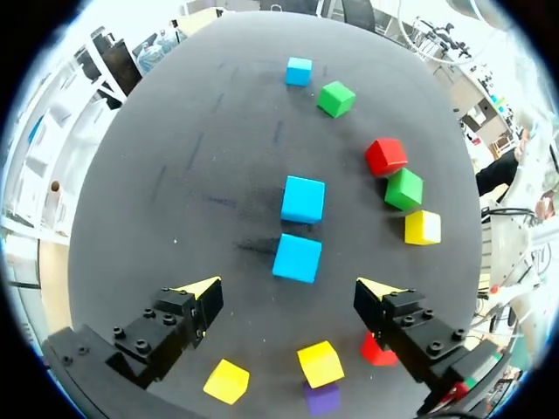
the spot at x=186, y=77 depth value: 20.0 centimeters
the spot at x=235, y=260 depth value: 15.2 centimeters
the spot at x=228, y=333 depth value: 13.5 centimeters
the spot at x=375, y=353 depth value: 11.7 centimeters
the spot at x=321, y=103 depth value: 19.1 centimeters
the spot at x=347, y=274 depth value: 15.8 centimeters
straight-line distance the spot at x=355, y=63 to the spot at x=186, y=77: 29.6 centimeters
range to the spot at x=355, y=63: 23.9 centimeters
